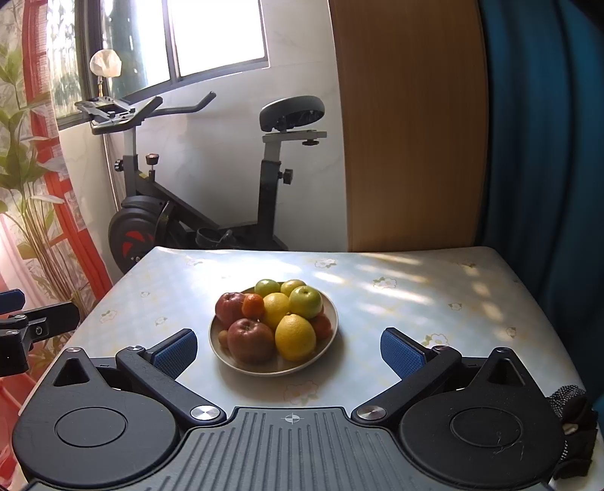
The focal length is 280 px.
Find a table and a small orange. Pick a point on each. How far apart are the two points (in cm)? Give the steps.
Table: at (415, 291), depth ≈ 48.2 cm
Small orange: at (252, 305), depth ≈ 40.4 cm
Difference in the image plane ≈ 28.4 cm
Depth difference = 48.2 − 40.4 = 7.8 cm
Straight-line distance = √(difference in the image plane² + depth difference²) = √(28.4² + 7.8²) = 29.5 cm
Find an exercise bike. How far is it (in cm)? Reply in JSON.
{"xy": [194, 214], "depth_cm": 106.5}
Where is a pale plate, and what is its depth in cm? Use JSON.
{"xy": [332, 314], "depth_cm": 44.0}
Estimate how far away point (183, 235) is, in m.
1.11
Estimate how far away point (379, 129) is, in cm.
49.2
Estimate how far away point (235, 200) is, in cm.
131.8
